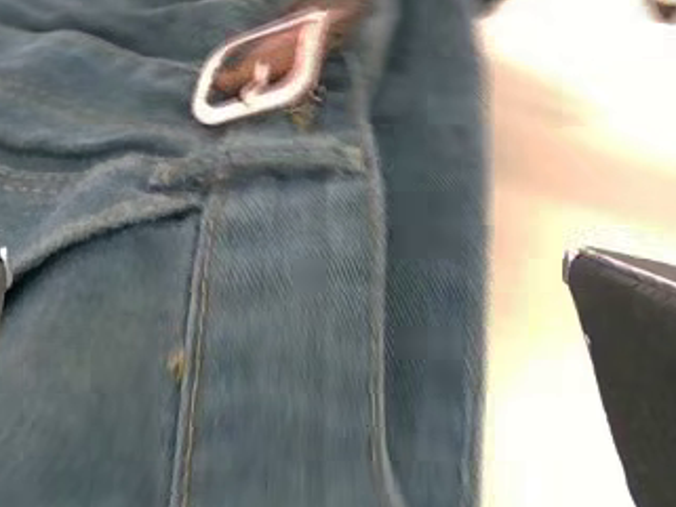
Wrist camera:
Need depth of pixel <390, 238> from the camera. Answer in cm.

22.6 centimetres

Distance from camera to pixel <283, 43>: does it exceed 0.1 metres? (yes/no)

yes

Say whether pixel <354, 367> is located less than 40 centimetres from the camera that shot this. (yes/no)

yes

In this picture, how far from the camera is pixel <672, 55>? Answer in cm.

39.4 centimetres

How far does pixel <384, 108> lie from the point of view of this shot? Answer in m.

0.255 metres

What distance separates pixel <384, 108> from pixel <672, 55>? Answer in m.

0.200 metres

